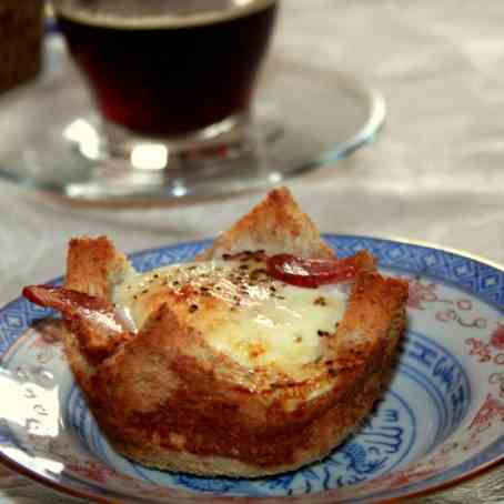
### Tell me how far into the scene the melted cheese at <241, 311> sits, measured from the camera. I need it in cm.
41.5 cm.

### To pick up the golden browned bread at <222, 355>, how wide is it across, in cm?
8.2 cm.

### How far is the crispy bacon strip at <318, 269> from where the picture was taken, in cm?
43.7 cm.

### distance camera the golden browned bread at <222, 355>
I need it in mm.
393 mm.

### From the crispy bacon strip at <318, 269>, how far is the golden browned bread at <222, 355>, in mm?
54 mm.

